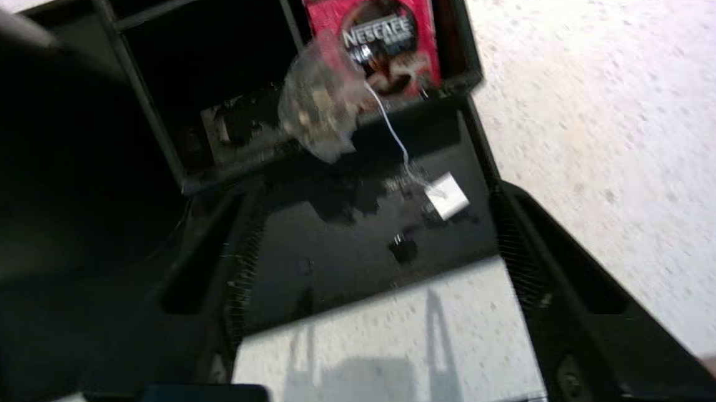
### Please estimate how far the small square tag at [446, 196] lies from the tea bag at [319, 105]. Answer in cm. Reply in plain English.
About 11.0 centimeters.

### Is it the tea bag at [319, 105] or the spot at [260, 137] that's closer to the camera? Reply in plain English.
Closer: the tea bag at [319, 105]

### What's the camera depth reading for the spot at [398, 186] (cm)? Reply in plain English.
Somewhere near 25.7 centimeters.

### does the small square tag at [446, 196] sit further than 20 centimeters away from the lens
Yes

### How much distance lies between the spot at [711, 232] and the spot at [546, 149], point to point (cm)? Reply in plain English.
Roughly 11.7 centimeters.

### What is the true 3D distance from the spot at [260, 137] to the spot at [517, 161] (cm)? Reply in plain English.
I'd say 16.4 centimeters.

